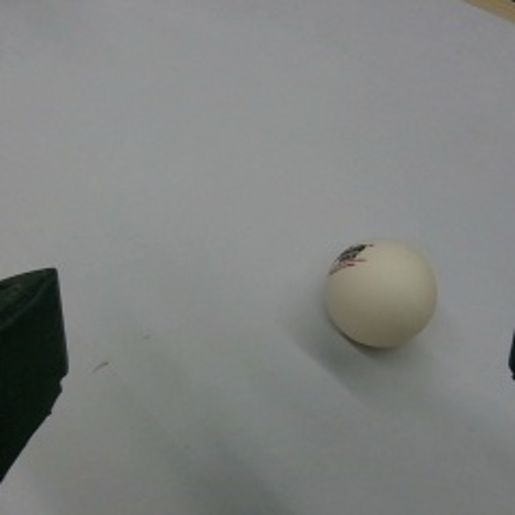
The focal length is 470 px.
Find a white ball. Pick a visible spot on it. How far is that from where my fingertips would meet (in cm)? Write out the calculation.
Where the fingertips would meet: at (285, 284), depth ≈ 11.2 cm
White ball: at (380, 284), depth ≈ 15.8 cm
Forward = object depth − fingertip depth = 15.8 − 11.2 = 4.6 cm
Right of the fingertips ≈ 3.6 cm
Down from the fingertips ≈ 0.3 cm
Distance = √(forward² + right² + down²) = √(4.6² + 3.6² + 0.3²) = 5.8 cm
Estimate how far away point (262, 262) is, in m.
0.199
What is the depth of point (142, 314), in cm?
17.9
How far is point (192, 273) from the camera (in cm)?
19.2
